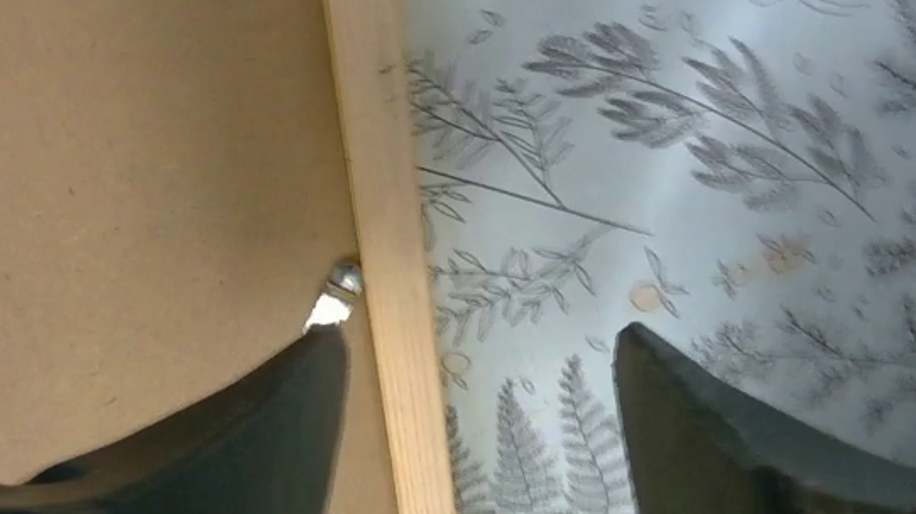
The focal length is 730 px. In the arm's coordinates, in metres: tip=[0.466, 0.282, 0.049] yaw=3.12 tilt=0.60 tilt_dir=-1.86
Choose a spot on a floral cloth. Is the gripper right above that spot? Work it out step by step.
Floral cloth: pixel (800, 82)
Going straight down, the gripper lands at: (449, 268)
Gap right in the picture ≈ 0.095 m
Gap up in the picture ≈ 0.046 m
Picture right, in the arm's axes = (cos(yaw), sin(yaw)) = (cos(3.12), sin(3.12)) = (-1.000, 0.022)
Picture up, in the arm's axes = (-sin(yaw), cos(yaw)) = (-0.022, -1.000)
Move = gap right × picture right + gap up × picture up = 0.095 × (-1.000, 0.022) + 0.046 × (-0.022, -1.000) = (-0.096, -0.044) m
Target = tip + move = (0.466, 0.282) + (-0.096, -0.044) = (0.370, 0.238) m
Length of the move = √((-0.096)² + (-0.044)²) = 0.106 m
Lined up (within 0.02 m)? 0.106 ≥ 0.02, so no
